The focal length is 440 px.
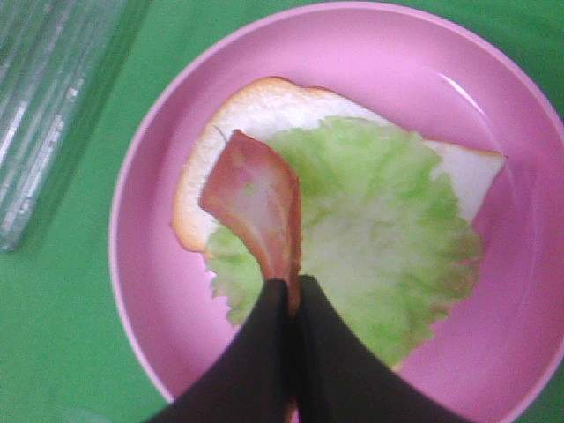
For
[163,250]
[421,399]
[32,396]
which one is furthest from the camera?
[32,396]

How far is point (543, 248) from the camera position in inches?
7.59

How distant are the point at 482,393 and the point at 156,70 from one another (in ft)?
0.737

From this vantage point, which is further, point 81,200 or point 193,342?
point 81,200

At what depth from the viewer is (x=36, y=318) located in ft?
0.801

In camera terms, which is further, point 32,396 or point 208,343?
point 32,396

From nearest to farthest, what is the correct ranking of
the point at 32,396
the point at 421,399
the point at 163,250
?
the point at 421,399, the point at 163,250, the point at 32,396

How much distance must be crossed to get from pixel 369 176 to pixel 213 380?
14.0 centimetres

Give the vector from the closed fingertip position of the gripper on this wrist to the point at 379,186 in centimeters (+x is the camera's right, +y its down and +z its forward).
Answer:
(4.3, -3.5, 7.6)

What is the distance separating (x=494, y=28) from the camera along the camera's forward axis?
0.220 m

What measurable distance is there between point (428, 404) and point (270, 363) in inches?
1.06

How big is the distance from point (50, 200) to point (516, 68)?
24.2cm

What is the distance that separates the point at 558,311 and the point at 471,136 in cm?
8.3

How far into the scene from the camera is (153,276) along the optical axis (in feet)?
0.711

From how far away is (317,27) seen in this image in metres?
0.211

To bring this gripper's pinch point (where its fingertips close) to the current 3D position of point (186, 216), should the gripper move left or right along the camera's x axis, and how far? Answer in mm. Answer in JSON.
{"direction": "left", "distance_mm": 45}

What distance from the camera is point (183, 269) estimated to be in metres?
0.221

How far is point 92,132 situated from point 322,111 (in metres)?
0.132

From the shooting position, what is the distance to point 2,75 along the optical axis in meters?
0.259

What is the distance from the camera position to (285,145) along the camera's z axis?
0.204m

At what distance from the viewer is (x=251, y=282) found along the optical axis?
0.657 feet

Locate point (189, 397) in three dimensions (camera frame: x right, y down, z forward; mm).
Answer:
(-14, 31, 68)

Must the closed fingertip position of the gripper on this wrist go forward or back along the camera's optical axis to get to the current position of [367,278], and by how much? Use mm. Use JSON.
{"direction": "forward", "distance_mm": 72}

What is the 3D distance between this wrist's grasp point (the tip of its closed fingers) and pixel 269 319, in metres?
0.028

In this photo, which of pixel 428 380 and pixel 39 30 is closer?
pixel 428 380

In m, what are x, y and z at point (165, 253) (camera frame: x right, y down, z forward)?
(-0.058, 0.029, 0.220)

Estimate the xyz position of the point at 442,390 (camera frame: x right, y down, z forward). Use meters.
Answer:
(0.071, 0.087, 0.198)
